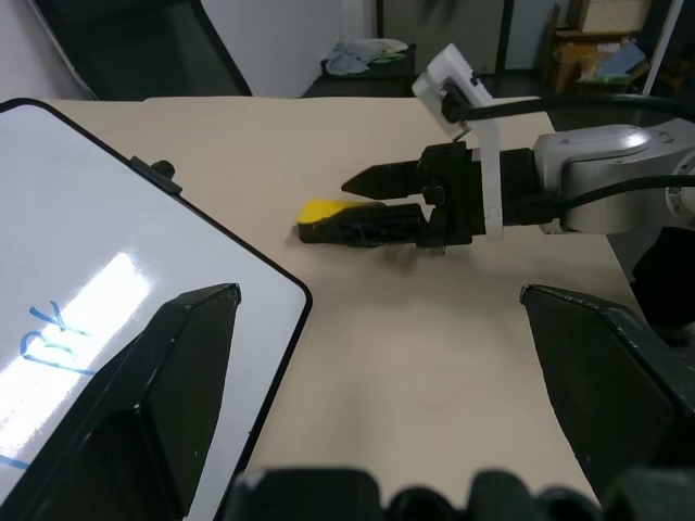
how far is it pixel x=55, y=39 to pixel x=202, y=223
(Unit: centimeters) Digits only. 79.2
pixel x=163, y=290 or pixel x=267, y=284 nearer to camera pixel x=163, y=290
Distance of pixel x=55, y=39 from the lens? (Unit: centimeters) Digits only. 77.8
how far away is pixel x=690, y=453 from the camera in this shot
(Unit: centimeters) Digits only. 5.8
